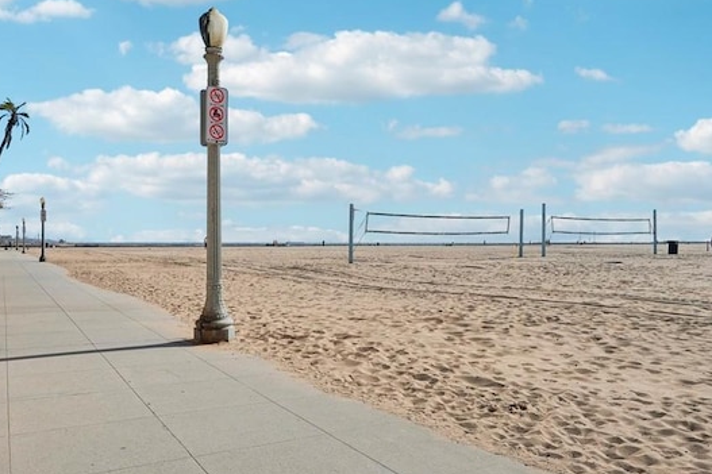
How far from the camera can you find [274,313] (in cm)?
1145

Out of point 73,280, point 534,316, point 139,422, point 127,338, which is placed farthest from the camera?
point 73,280

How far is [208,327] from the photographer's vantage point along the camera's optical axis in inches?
322

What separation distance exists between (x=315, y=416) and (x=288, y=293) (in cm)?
1096

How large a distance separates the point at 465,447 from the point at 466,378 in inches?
90.2

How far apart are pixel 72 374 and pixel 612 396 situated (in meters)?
5.19

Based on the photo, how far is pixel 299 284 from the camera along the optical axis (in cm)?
1905

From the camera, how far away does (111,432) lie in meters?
4.42

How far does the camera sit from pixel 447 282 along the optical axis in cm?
1887

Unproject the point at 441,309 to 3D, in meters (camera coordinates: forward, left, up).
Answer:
(12.05, -1.60, -1.38)

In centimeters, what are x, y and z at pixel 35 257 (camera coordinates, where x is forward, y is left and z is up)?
(4364, 2235, -142)

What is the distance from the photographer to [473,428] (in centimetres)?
486

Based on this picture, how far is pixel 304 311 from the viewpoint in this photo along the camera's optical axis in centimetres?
1193

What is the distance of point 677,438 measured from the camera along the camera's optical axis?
472 cm

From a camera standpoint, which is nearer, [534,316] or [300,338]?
[300,338]

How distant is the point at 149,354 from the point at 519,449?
15.2 ft

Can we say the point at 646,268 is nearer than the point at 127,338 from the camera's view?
No

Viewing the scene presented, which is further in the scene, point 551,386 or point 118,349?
point 118,349

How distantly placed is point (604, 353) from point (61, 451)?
635 centimetres

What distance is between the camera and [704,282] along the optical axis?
17.3 m

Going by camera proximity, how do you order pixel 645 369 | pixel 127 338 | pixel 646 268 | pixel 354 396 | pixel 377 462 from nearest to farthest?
1. pixel 377 462
2. pixel 354 396
3. pixel 645 369
4. pixel 127 338
5. pixel 646 268

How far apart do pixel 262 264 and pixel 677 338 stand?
2543 cm

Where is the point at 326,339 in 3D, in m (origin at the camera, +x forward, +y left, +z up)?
(8.71, 0.41, -1.41)
